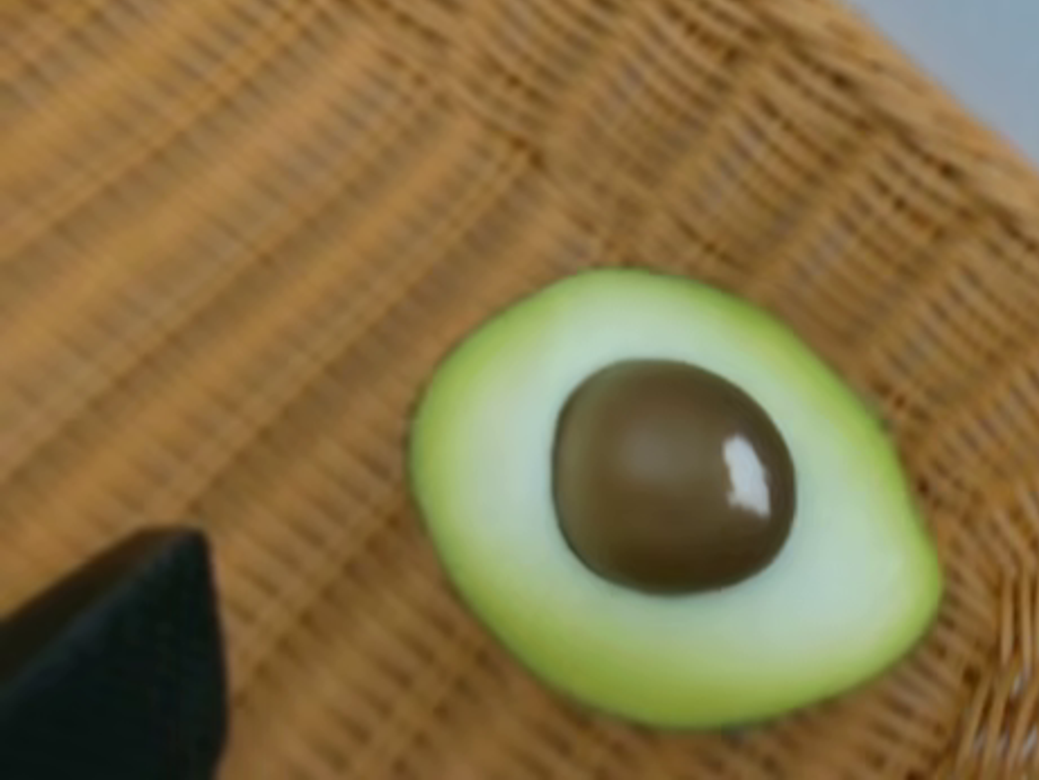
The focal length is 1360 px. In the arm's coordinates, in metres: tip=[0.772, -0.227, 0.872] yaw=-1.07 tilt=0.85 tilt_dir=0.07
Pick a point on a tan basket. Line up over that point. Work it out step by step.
Tan basket: pixel (388, 41)
Going straight down, the gripper lands at: (434, 677)
Error right in the picture ≈ -0.016 m
Error up in the picture ≈ 0.111 m
Picture right, in the arm's axes = (cos(yaw), sin(yaw)) = (cos(-1.07), sin(-1.07)) = (0.480, -0.877)
Picture up, in the arm's axes = (-sin(yaw), cos(yaw)) = (0.877, 0.480)
Move = error right · picture right + error up · picture up = -0.016 · (0.480, -0.877) + 0.111 · (0.877, 0.480) = (0.090, 0.067) m
New position = tip + move = (0.772, -0.227) + (0.090, 0.067) = (0.862, -0.160) m
Length of the move = √(0.090² + 0.067²) = 0.112 m
Lined up before the move (within 0.02 m)? 0.112 ≥ 0.02, so no
